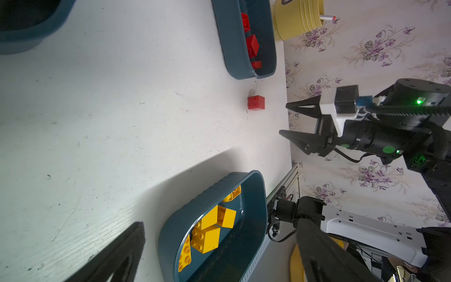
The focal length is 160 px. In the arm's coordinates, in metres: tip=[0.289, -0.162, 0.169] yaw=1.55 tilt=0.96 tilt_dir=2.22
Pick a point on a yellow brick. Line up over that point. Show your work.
Yellow brick: at (185, 256)
Spot straight below the gripper: (125, 187)
Error right in the picture ~ 0.090 m
Error up in the picture ~ -0.117 m
Picture right, in the arm's axes = (cos(yaw), sin(yaw)) = (cos(1.55), sin(1.55)) = (0.021, 1.000)
Picture up, in the arm's axes = (-sin(yaw), cos(yaw)) = (-1.000, 0.021)
Move = error right * picture right + error up * picture up = 0.090 * (0.021, 1.000) + (-0.117) * (-1.000, 0.021) = (0.119, 0.088) m
Target = tip + move = (0.289, -0.162) + (0.119, 0.088) = (0.408, -0.074) m
Length of the move = sqrt(0.119**2 + 0.088**2) = 0.148 m
Lined up before the move (within 0.02 m)? 0.148 >= 0.02, so no
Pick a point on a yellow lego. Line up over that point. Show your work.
Yellow lego: at (205, 238)
Spot straight below the gripper: (125, 187)
Error right in the picture ~ 0.115 m
Error up in the picture ~ -0.093 m
Picture right, in the arm's axes = (cos(yaw), sin(yaw)) = (cos(1.55), sin(1.55)) = (0.021, 1.000)
Picture up, in the arm's axes = (-sin(yaw), cos(yaw)) = (-1.000, 0.021)
Move = error right * picture right + error up * picture up = 0.115 * (0.021, 1.000) + (-0.093) * (-1.000, 0.021) = (0.095, 0.113) m
Target = tip + move = (0.289, -0.162) + (0.095, 0.113) = (0.384, -0.049) m
Length of the move = sqrt(0.095**2 + 0.113**2) = 0.148 m
Lined up before the move (within 0.02 m)? 0.148 >= 0.02, so no
